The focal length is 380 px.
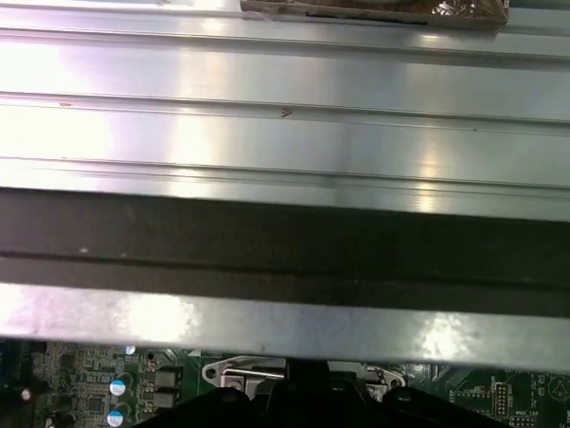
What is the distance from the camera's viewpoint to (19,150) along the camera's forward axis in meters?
0.223

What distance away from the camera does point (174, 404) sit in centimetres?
18.6

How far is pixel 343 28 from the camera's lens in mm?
231

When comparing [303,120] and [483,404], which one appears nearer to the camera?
[483,404]

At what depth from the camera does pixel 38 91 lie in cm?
22.4

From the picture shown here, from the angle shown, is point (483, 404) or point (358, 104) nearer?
point (483, 404)

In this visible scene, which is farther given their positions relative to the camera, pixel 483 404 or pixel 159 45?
pixel 159 45

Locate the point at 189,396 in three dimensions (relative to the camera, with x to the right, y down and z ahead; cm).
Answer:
(-4.8, 9.3, 18.9)

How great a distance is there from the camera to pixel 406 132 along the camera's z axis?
230 millimetres

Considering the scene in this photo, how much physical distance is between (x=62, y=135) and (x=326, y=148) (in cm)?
16.0

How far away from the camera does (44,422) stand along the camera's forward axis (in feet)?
0.613

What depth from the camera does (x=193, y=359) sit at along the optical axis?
7.47 inches

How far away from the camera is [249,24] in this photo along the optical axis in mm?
230

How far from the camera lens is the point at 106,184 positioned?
22.4 cm

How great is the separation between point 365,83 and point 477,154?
3.21 inches

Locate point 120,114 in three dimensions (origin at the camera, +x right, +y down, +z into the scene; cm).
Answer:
(-10.0, -6.1, 22.7)

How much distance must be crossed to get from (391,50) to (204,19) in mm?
116

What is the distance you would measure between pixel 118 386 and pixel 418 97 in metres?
0.231

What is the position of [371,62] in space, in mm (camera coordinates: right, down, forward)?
(53, -93, 231)
